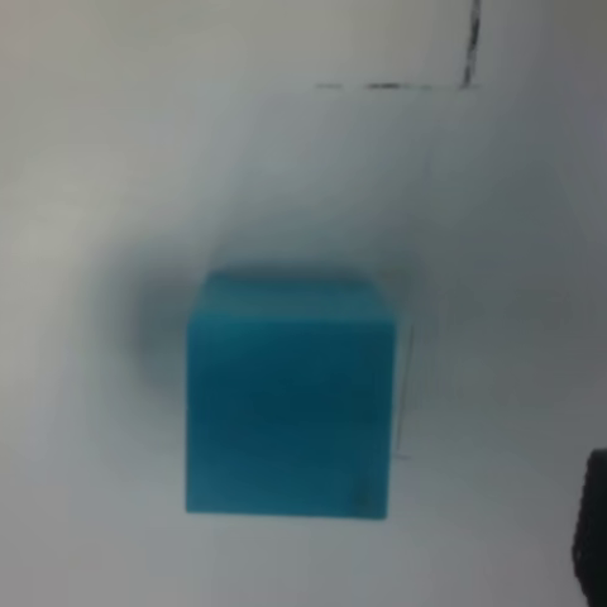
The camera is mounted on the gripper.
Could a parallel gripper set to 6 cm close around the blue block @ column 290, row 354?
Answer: Yes.
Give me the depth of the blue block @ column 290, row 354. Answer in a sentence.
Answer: The distance between the lens and the blue block @ column 290, row 354 is 14.8 cm.
